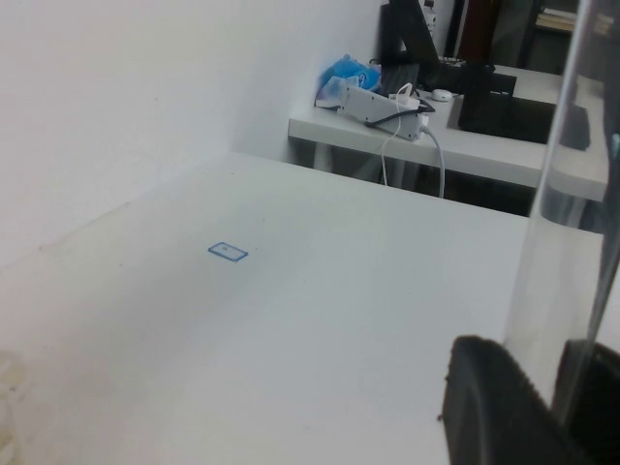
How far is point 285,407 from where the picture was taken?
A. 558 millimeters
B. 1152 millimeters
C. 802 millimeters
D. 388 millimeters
D. 388 millimeters
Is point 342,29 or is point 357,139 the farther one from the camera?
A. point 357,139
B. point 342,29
B. point 342,29
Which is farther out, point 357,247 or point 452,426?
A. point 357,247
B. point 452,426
A. point 357,247
